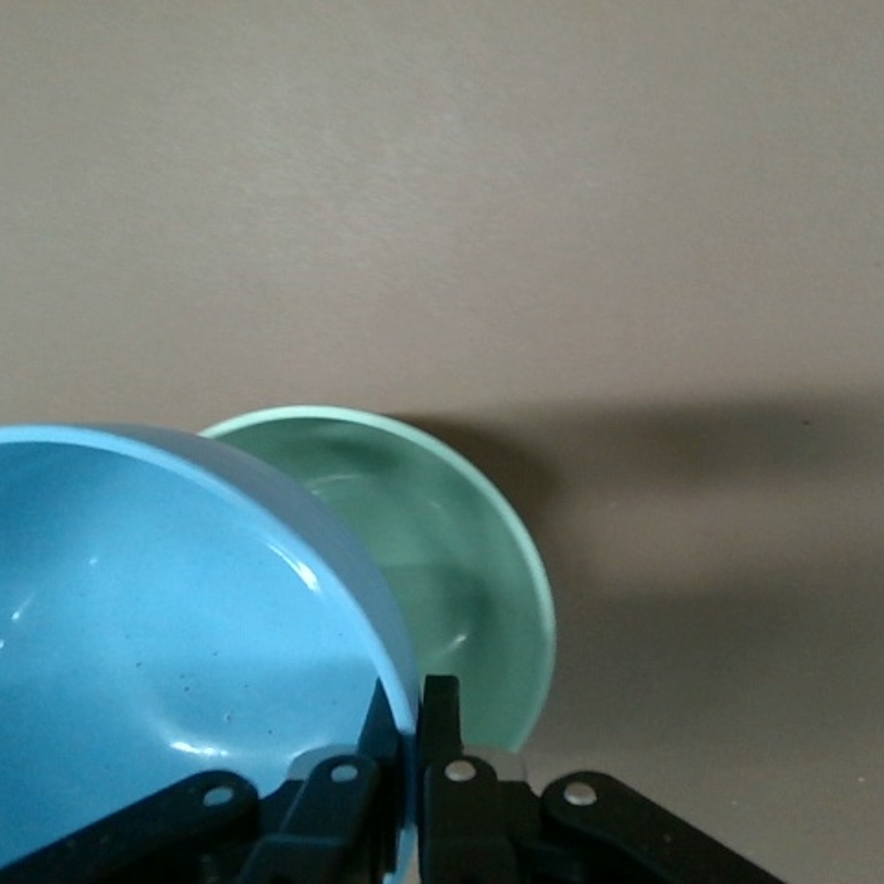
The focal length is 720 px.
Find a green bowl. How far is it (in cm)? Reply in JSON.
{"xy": [448, 555], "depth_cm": 24.2}
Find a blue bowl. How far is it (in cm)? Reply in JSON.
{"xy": [109, 628], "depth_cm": 18.1}
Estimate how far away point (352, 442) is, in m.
0.223
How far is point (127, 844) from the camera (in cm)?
9.7
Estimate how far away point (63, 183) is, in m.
0.247
